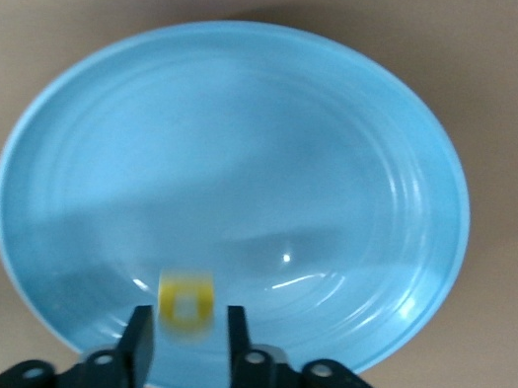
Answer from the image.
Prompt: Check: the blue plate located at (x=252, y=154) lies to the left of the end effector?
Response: No

